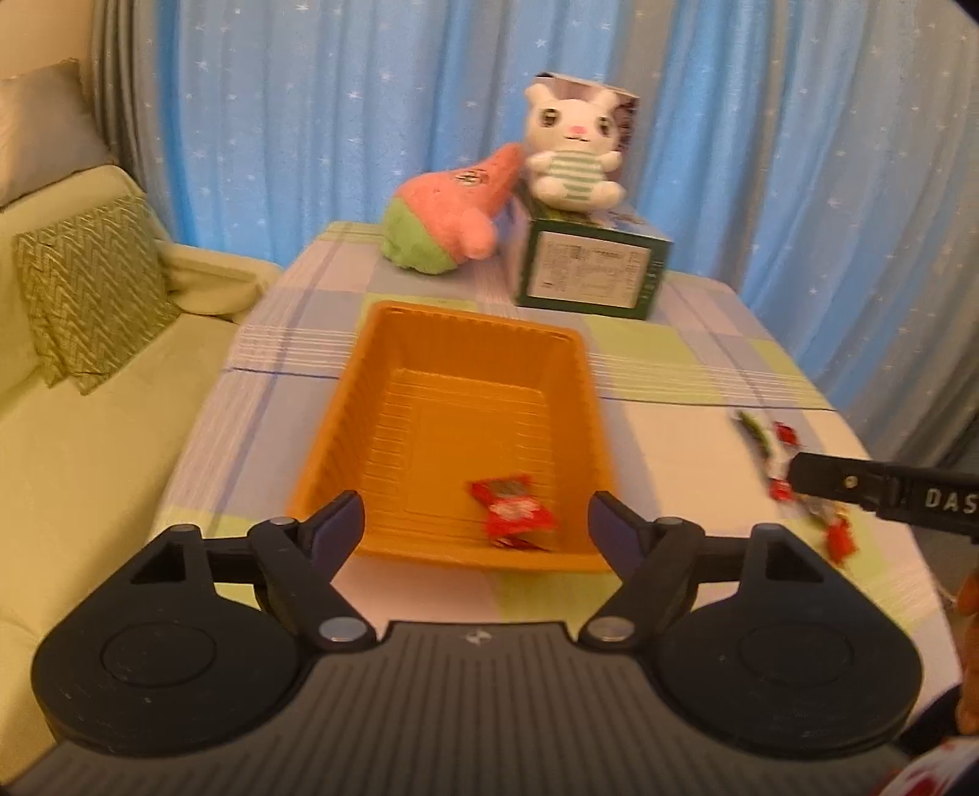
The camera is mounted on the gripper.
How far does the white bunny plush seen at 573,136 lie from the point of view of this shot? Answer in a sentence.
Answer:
It's roughly 51.7 cm from the lens.
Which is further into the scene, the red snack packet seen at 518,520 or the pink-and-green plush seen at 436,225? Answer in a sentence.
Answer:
The more distant is the pink-and-green plush.
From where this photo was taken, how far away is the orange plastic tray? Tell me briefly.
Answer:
Depth: 45.3 cm.
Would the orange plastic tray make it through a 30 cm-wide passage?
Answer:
yes
